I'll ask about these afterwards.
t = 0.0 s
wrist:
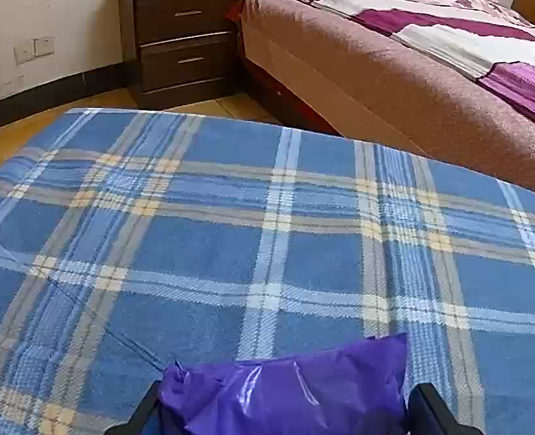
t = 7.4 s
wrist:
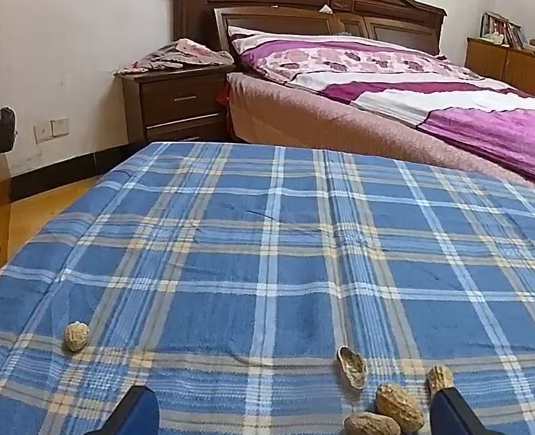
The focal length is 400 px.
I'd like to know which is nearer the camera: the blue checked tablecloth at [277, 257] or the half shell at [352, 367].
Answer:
the half shell
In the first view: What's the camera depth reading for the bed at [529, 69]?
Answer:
71.9 centimeters
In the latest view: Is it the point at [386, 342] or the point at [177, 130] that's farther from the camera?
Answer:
the point at [177, 130]
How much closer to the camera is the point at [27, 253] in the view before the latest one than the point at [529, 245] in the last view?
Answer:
15.8 centimeters
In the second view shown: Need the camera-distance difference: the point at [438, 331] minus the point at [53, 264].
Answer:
-5.4 centimeters
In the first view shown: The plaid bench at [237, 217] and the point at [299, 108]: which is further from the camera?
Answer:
the point at [299, 108]
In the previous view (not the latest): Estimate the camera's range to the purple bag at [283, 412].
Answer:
9.5 centimeters
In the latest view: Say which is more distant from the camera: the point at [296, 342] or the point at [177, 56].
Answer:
the point at [177, 56]
